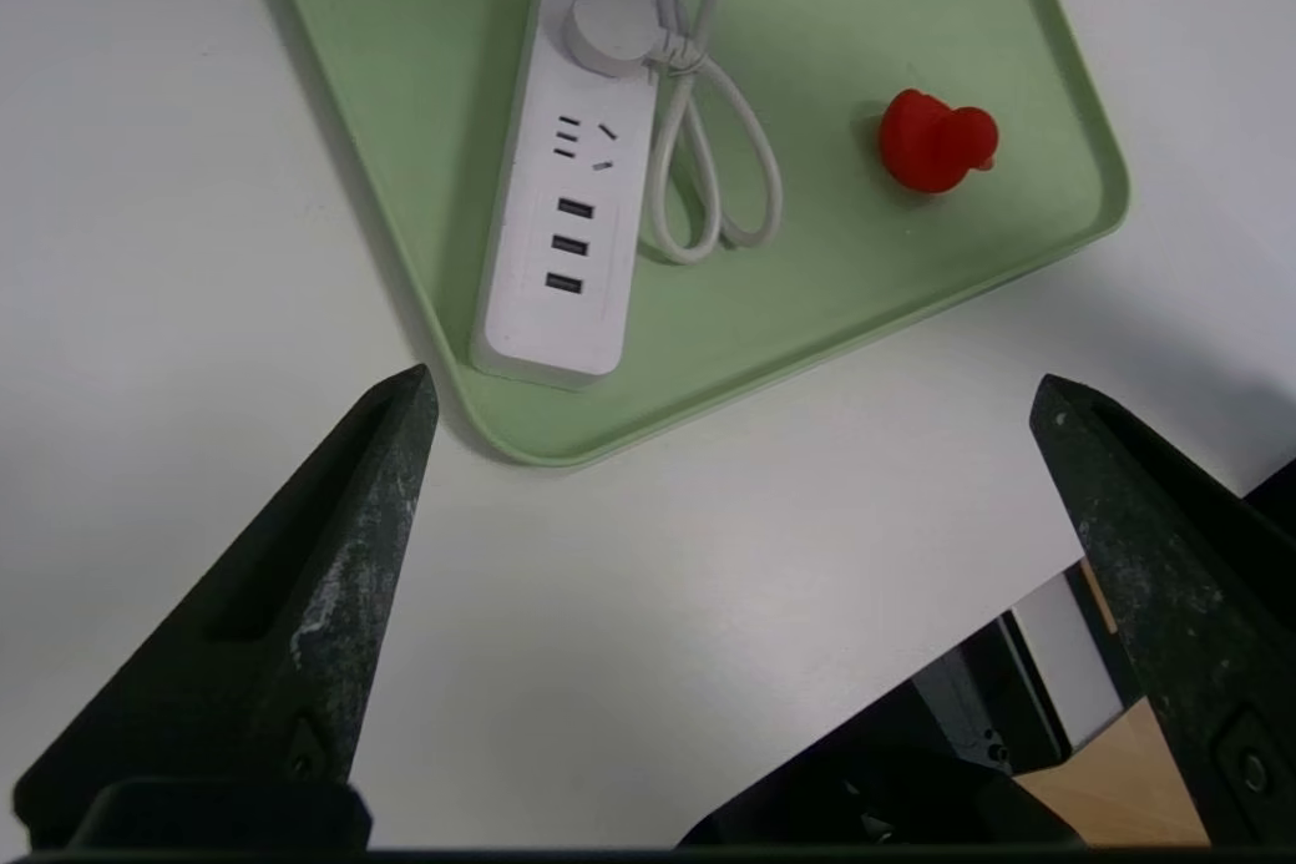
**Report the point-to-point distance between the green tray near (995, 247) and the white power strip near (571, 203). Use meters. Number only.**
0.228

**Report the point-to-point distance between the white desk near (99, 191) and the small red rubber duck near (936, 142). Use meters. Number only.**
0.324

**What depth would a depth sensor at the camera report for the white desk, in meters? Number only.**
0.254

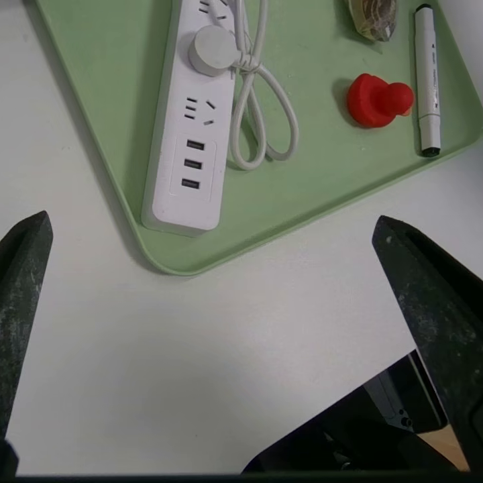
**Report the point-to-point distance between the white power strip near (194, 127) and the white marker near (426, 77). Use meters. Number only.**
0.259

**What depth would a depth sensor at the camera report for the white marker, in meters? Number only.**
0.404

